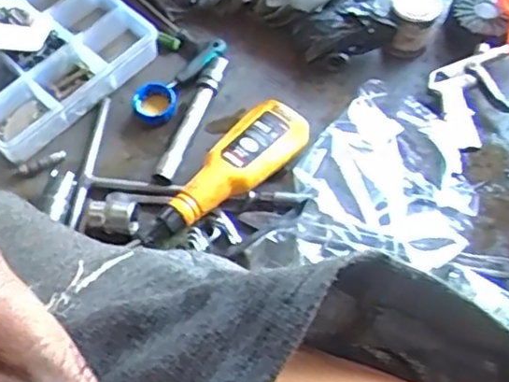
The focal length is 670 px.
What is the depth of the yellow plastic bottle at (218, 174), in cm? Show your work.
Opposite edges: (149, 245), (289, 106)
True span ≈ 18.2 cm
Apparent span = √((289 - 149)² + (245 - 106)²) = 197 px
Depth = focal length × true span / apparent span = 670 × 18.2 / 197 = 61.9 cm
